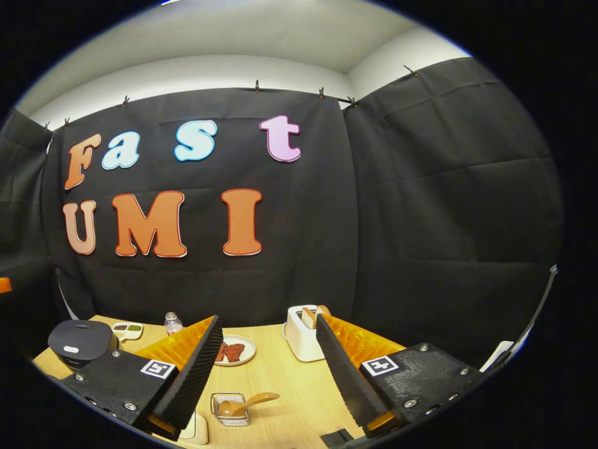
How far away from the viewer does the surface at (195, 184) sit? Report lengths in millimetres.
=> 733 mm
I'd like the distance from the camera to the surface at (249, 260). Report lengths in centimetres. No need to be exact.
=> 81 cm
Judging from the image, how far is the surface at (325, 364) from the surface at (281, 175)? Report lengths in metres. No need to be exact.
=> 0.85 m
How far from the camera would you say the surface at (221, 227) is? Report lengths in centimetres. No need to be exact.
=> 78 cm
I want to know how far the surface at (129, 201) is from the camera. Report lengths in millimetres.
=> 625 mm
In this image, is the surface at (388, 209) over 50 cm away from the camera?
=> Yes
